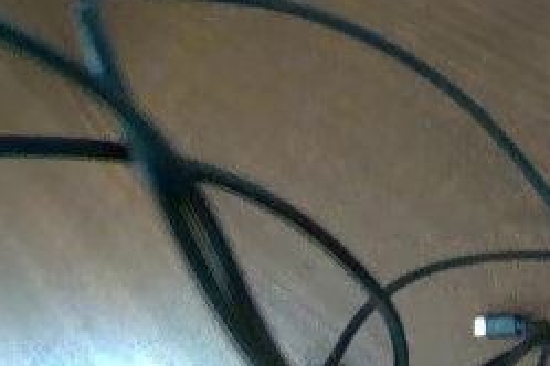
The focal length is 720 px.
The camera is 326 millimeters above the tabletop.
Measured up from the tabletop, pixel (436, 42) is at 0 millimeters.
